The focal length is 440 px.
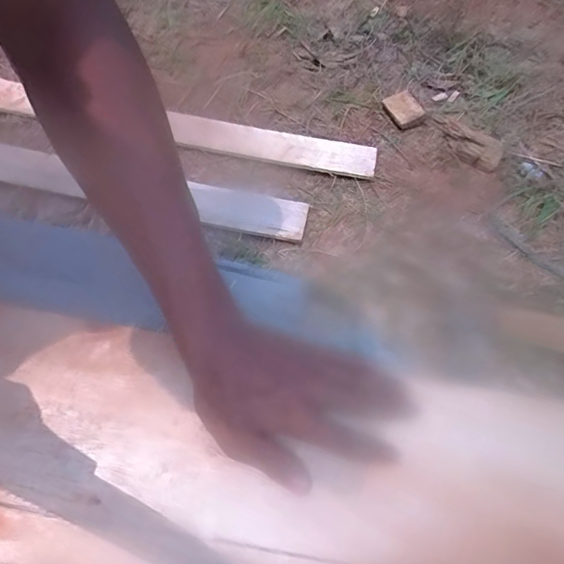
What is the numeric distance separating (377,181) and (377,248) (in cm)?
14.2

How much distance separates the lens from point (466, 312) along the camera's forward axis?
0.67 m

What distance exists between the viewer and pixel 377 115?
88.3 centimetres

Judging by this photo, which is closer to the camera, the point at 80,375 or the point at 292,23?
the point at 80,375

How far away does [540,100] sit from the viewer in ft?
3.07

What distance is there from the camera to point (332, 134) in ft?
2.78

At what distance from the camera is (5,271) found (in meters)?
0.41

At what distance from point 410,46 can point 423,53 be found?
39 mm

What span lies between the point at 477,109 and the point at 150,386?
89.8 centimetres

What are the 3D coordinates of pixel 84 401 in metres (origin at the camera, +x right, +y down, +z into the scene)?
(-0.157, 0.095, 0.349)

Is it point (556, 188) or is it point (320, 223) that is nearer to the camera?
point (320, 223)

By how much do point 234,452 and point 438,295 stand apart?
46.8 cm

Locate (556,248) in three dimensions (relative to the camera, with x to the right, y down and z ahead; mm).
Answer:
(456, -56, 733)

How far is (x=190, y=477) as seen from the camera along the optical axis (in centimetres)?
32.8

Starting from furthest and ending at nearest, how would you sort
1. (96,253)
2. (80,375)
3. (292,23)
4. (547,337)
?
(292,23)
(547,337)
(96,253)
(80,375)

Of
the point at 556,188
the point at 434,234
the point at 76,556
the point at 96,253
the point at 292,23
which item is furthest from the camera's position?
the point at 292,23

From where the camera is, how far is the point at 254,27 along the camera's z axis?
1071 millimetres

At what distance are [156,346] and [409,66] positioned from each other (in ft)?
2.95

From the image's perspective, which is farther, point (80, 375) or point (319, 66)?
point (319, 66)

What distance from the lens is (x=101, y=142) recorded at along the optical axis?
277 millimetres

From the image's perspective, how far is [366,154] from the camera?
796mm

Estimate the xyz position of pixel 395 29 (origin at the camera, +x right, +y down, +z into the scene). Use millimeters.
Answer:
(275, -608, 1061)

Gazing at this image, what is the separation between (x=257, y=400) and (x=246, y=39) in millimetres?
945
